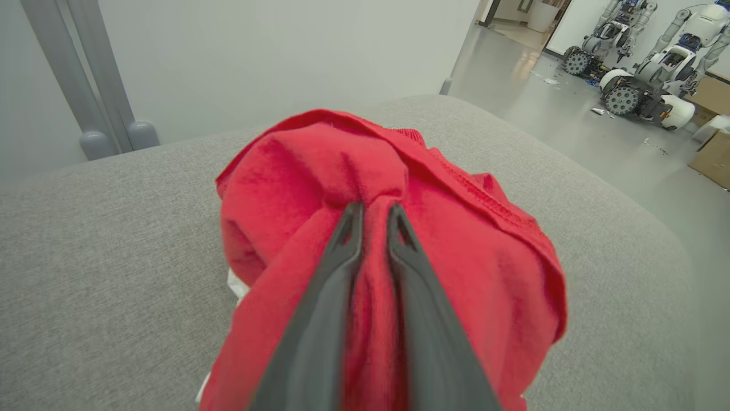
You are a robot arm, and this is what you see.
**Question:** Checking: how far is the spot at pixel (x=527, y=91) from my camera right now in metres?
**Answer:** The picture puts the spot at pixel (x=527, y=91) at a depth of 2.165 m.

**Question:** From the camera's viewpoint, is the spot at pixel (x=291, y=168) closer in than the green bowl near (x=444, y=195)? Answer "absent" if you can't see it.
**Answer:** absent

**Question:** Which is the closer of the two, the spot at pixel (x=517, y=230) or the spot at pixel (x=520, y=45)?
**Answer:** When the spot at pixel (x=517, y=230) and the spot at pixel (x=520, y=45) are compared by distance to the camera, the closer is the spot at pixel (x=517, y=230).

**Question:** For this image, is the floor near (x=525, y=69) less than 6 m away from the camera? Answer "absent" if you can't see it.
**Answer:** Yes

